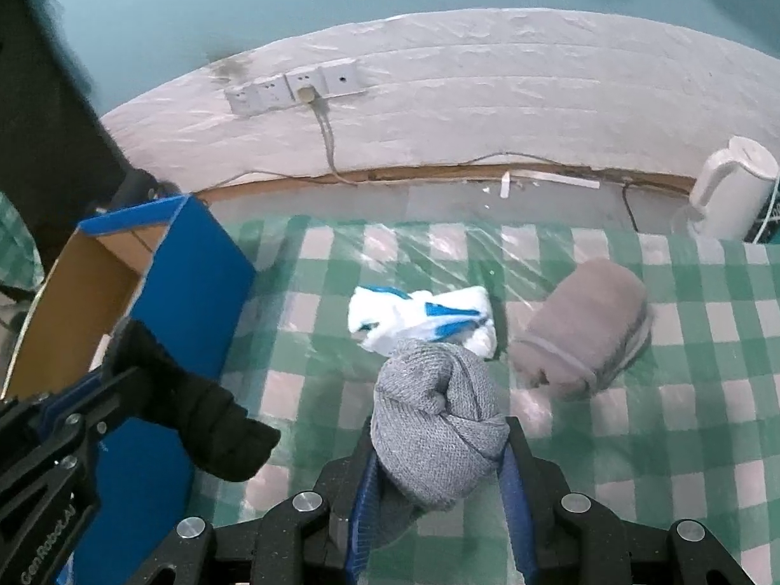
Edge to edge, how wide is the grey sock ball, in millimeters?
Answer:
34 mm.
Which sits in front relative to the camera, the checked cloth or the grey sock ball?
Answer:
The grey sock ball.
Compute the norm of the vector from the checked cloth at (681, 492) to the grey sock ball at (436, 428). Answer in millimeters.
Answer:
238 mm.
